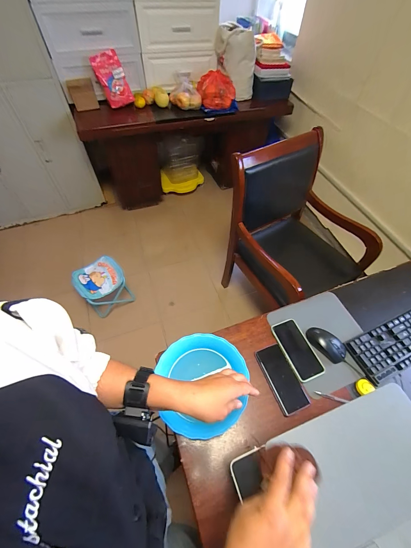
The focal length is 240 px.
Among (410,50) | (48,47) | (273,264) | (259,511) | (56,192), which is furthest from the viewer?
(56,192)

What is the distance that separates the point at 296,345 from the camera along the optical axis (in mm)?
688

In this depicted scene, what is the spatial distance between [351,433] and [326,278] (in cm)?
107.4

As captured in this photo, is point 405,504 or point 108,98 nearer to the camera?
point 405,504

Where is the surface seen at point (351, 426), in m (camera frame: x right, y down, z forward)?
(0.254, 0.264, 0.423)

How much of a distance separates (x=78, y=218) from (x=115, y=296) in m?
0.98

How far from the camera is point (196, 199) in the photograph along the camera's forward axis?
2.15 metres

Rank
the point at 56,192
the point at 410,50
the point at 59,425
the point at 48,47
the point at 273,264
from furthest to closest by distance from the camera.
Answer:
1. the point at 56,192
2. the point at 48,47
3. the point at 410,50
4. the point at 273,264
5. the point at 59,425

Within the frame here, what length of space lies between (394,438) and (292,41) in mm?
2181

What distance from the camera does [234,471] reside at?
1.424 ft

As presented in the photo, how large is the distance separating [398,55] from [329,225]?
0.98 metres

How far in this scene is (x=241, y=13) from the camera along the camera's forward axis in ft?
5.95

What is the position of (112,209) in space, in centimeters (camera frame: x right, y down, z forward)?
(-77.9, -55.2, 208.4)

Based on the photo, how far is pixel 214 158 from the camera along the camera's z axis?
79.38 inches

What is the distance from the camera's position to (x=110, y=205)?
2.09 meters

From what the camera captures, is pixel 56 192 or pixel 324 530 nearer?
pixel 324 530

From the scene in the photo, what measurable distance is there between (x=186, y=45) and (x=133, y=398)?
185.2 cm

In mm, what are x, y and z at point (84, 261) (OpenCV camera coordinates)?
(-973, -104, 1996)

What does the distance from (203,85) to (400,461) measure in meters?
1.80

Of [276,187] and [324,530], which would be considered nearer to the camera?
[324,530]

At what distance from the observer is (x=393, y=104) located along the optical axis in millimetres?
1298

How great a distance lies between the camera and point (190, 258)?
6.498 feet

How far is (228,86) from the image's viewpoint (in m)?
1.44
